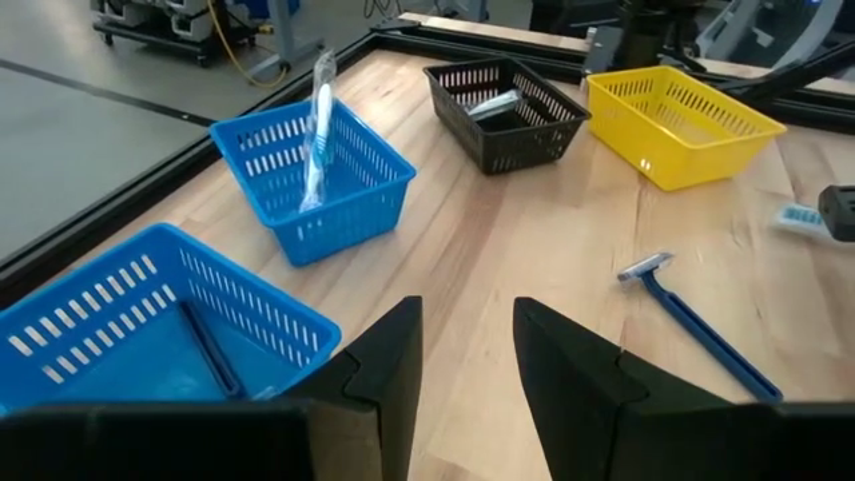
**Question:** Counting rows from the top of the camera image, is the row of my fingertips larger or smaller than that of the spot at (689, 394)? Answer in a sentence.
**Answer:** The row number is smaller for the fingertips.

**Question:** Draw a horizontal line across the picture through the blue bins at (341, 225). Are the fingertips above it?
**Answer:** No.

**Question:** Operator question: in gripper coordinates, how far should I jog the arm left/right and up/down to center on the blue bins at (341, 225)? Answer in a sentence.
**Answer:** It's 7.5 cm left and 3.7 cm down in the gripper's frame.

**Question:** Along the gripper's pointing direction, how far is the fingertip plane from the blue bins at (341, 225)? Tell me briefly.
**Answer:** About 19.8 cm.

